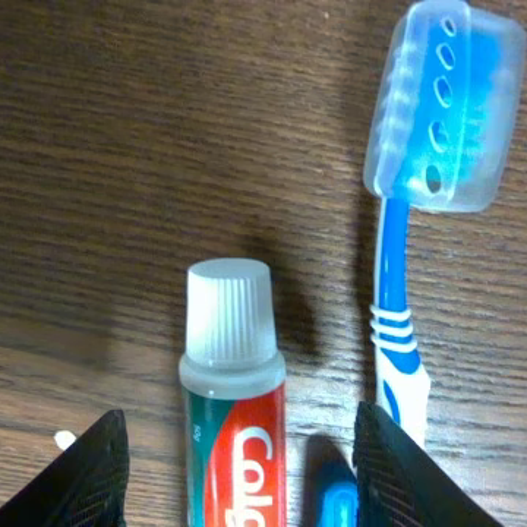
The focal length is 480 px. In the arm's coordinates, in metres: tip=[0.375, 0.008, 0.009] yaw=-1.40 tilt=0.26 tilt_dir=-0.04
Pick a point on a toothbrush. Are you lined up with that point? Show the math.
Toothbrush: at (454, 68)
Where the gripper would land: (223, 436)
Offset right in the image ≈ 0.041 m
Offset up in the image ≈ 0.070 m
Image right, in the arm's axes = (cos(yaw), sin(yaw)) = (cos(-1.40), sin(-1.40)) = (0.170, -0.985)
Image up, in the arm's axes = (-sin(yaw), cos(yaw)) = (0.985, 0.170)
Move = offset right × image right + offset up × image up = 0.041 × (0.170, -0.985) + 0.070 × (0.985, 0.170) = (0.076, -0.028) m
Goal = tip + move = (0.375, 0.008) + (0.076, -0.028) = (0.451, -0.020) m
Distance to move = √(0.076² + (-0.028)²) = 0.081 m
Lined up (within 0.02 m)? 0.081 ≥ 0.02, so no
